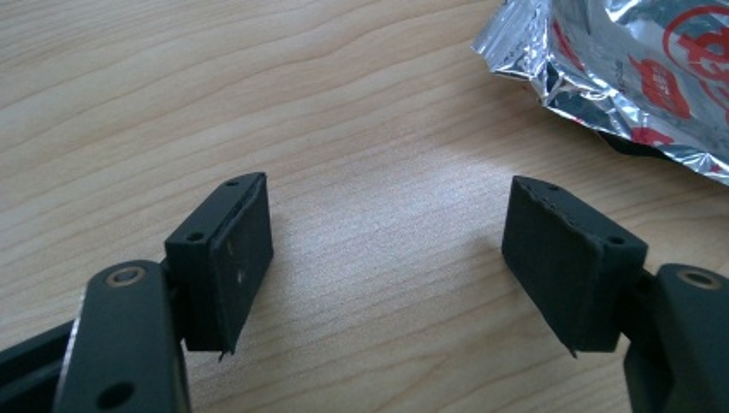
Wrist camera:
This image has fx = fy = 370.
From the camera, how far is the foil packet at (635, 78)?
0.123 m
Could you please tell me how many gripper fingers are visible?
Two gripper fingers
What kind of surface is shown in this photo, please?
A light wood-grain surface
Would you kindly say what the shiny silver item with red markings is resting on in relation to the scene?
The shiny silver item is on the tabletop, beyond the gripper's right finger.
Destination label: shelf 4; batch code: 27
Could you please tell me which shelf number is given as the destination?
Shelf 4
